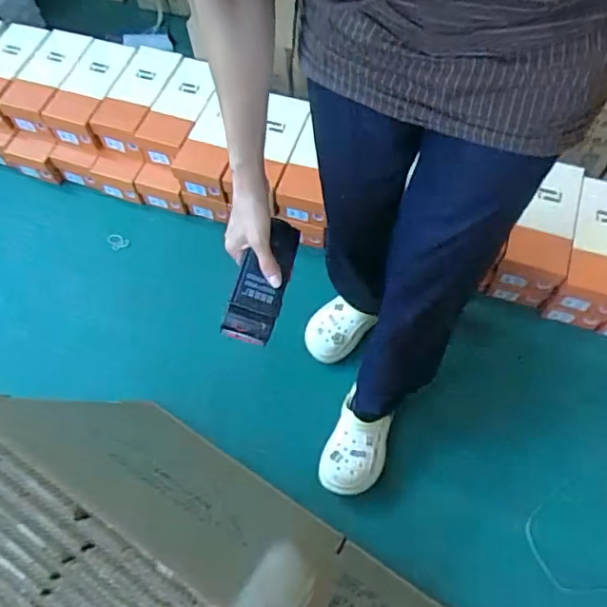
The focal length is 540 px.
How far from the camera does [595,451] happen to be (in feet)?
3.811

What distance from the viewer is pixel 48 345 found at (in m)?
1.463

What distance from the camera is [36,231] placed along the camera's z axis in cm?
152.9

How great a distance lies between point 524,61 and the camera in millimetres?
506

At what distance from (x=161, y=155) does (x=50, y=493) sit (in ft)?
2.930

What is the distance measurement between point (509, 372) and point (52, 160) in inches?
48.40

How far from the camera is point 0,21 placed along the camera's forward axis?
4.754 ft

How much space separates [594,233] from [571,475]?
1.672ft

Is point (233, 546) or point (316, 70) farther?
point (233, 546)

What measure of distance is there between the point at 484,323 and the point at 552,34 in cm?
85.2

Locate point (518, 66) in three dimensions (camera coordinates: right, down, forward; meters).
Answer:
(0.203, -0.225, 0.511)

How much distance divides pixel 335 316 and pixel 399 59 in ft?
2.294

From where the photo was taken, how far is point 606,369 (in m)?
1.220

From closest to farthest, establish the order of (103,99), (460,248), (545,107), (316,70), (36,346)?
1. (545,107)
2. (316,70)
3. (460,248)
4. (103,99)
5. (36,346)

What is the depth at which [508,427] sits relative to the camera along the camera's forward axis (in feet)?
3.886

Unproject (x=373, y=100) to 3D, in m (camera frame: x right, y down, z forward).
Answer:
(0.079, -0.228, 0.606)

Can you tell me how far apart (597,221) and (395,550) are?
79.7 centimetres

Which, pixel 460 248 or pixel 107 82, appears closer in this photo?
pixel 460 248

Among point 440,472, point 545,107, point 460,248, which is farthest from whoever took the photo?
point 440,472

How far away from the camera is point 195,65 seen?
133.9 centimetres

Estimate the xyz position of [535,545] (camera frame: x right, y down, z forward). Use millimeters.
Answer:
(460, 480, 1069)

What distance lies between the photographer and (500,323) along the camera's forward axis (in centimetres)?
125.3

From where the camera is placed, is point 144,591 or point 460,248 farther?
point 460,248
